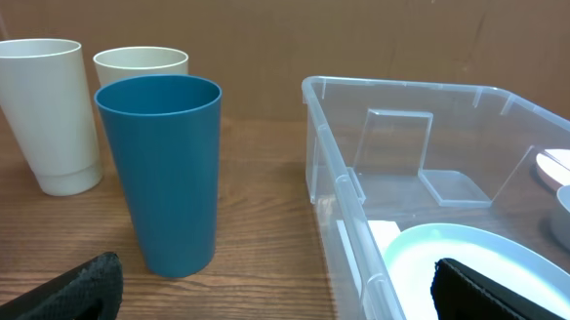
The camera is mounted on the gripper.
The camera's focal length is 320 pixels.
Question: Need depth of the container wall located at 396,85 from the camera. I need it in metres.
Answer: 0.407 metres

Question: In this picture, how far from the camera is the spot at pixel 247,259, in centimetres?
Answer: 31.6 centimetres

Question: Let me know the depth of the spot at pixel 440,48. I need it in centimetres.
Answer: 56.9 centimetres

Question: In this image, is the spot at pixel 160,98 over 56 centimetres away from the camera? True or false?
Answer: False

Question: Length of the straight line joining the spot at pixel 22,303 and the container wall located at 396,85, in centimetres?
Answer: 41.6 centimetres

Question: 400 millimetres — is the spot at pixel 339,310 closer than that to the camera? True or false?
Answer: True

